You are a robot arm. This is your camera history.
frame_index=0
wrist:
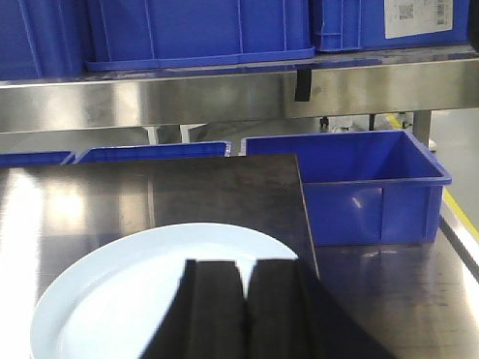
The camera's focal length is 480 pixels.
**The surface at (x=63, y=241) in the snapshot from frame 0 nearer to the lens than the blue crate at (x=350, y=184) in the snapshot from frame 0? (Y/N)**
Y.

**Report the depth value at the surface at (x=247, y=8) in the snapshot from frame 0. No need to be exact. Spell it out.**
Seventy centimetres.

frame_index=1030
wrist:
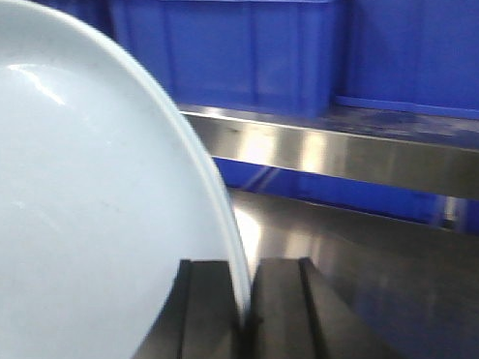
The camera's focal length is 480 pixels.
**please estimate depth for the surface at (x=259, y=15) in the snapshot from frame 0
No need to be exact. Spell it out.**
Seventy-one centimetres.

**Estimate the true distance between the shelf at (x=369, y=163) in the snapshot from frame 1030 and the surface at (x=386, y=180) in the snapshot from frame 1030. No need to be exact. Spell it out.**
Three centimetres.

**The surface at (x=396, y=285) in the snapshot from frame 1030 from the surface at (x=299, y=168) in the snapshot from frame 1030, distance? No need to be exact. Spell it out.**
Eighteen centimetres.

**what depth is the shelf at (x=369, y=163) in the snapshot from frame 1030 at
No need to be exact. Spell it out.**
Fifty-six centimetres.

